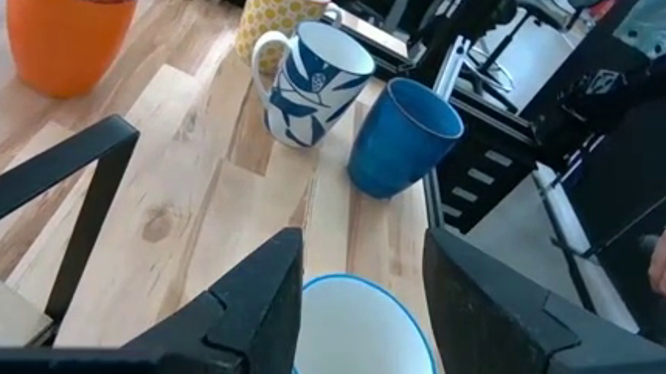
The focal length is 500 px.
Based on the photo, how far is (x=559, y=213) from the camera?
2714 millimetres

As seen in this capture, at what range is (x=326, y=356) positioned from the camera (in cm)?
23.7

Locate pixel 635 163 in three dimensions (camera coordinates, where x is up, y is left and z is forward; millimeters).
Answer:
(115, -1472, 2449)

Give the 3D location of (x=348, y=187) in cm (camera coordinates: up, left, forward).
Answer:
(0.0, -1.6, 51.7)

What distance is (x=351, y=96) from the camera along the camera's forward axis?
0.478 meters

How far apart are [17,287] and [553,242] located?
2611 mm

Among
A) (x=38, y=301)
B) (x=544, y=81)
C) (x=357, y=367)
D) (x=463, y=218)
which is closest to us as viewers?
(x=357, y=367)

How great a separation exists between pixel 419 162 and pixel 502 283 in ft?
1.341

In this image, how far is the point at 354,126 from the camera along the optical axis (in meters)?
0.603

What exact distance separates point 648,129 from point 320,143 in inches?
96.79

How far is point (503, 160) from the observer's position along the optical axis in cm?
79.5

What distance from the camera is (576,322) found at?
0.066 m

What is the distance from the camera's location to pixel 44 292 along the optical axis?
0.298 m

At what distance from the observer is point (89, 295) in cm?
30.9

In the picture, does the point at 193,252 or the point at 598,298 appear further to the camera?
the point at 598,298

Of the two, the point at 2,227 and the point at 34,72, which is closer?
the point at 2,227

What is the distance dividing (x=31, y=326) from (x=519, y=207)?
265.0 centimetres

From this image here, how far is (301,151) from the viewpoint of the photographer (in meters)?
0.520

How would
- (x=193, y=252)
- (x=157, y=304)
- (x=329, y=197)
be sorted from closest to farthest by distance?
(x=157, y=304) < (x=193, y=252) < (x=329, y=197)

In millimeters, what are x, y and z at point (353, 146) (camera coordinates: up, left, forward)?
(43, -21, 527)

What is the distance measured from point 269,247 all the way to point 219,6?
62.3 cm

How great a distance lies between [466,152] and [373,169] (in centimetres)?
33.9
